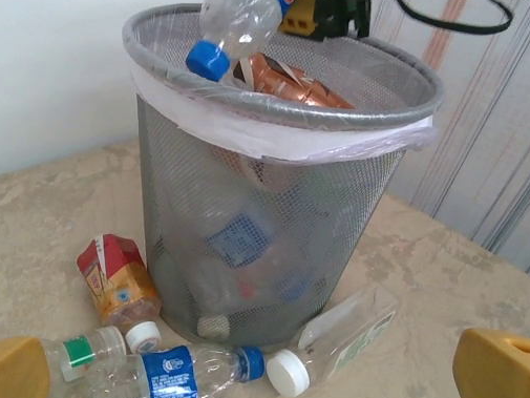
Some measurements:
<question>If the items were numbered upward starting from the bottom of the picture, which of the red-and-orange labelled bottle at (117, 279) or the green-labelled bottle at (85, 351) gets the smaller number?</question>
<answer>the green-labelled bottle</answer>
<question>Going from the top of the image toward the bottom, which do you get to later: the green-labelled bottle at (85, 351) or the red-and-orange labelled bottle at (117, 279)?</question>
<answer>the green-labelled bottle</answer>
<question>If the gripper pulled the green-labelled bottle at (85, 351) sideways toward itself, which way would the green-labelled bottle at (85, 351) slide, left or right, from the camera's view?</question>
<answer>right</answer>
